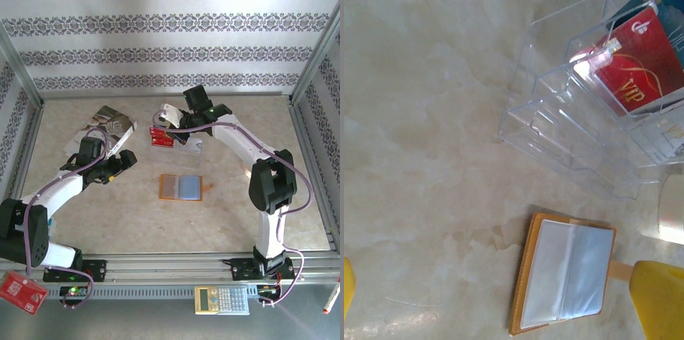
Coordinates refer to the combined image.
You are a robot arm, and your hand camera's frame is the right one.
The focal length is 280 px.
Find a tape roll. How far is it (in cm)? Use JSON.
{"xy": [682, 208], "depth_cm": 42.7}
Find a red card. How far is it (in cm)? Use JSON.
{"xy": [639, 67], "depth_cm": 19.3}
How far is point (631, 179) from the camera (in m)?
0.38
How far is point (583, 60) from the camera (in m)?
0.18
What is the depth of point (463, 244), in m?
0.20
